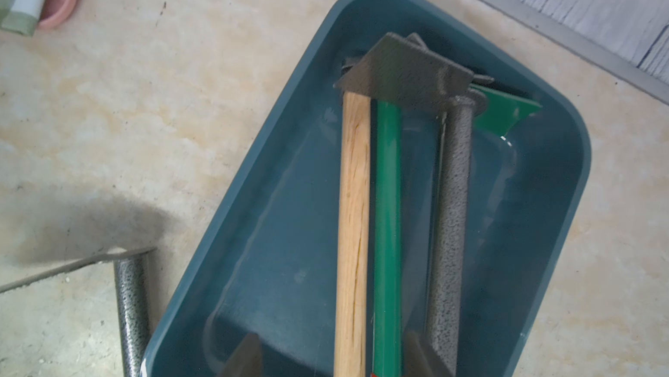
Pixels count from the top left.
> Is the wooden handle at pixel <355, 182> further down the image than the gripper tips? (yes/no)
No.
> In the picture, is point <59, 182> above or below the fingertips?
Above.
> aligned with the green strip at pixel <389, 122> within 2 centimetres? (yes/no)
No.
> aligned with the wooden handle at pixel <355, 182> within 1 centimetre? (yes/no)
No.
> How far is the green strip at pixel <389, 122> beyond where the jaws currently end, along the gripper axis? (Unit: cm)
17.8 centimetres.
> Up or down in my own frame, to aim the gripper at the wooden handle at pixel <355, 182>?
Down.
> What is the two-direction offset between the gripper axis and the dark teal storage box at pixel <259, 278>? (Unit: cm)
7.2 centimetres left and 11.5 centimetres down.
